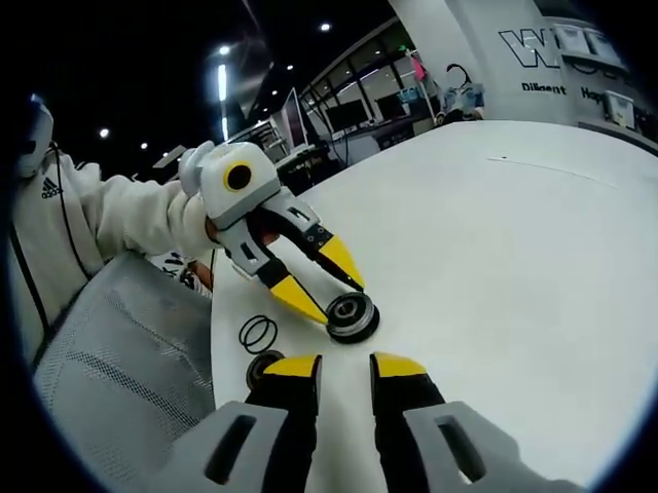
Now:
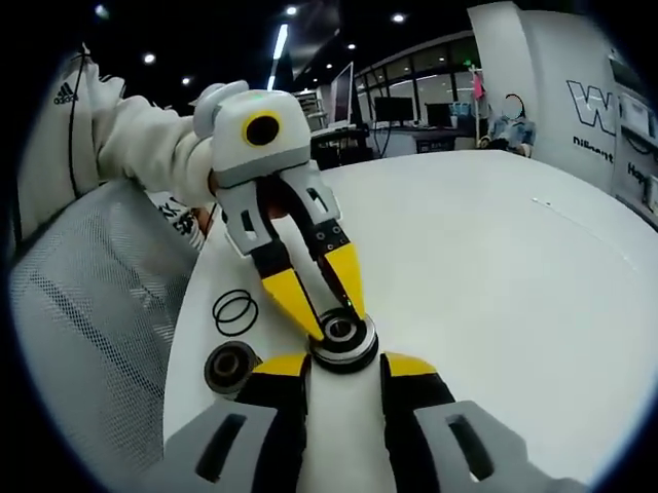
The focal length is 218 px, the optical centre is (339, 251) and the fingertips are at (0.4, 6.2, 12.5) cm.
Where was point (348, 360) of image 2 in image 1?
[353, 333]
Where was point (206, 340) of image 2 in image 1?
[240, 362]
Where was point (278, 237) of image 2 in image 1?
[273, 256]
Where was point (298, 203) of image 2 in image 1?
[285, 222]
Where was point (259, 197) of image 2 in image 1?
[251, 230]
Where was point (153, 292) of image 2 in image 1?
[179, 346]
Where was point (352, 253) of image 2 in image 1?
[339, 243]
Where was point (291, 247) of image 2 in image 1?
[287, 259]
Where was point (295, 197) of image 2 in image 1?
[281, 218]
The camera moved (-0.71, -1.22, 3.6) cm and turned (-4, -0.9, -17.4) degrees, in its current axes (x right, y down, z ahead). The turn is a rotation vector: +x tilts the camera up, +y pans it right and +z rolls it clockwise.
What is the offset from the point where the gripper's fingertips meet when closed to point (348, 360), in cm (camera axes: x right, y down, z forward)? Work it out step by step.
Match in image 1: (353, 333)
Lens distortion: too large to triangulate
Estimated depth ~ 11.1 cm
Right of the camera ~ 0.5 cm
Down from the camera ~ 6.1 cm
From the fingertips = (right, down, depth) - fingertips = (0.5, 6.1, 11.1) - (0.4, 6.2, 12.5) = (0.1, -0.1, -1.4) cm
Between the fingers? yes
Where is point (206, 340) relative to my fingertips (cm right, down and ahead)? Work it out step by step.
Match in image 1: (240, 362)
Lens distortion: too large to triangulate
Estimated depth ~ 14.9 cm
Right of the camera ~ -11.3 cm
Down from the camera ~ 7.6 cm
From the fingertips = (right, down, depth) - fingertips = (-11.3, 7.6, 14.9) - (0.4, 6.2, 12.5) = (-11.7, 1.4, 2.4) cm
Between the fingers? no
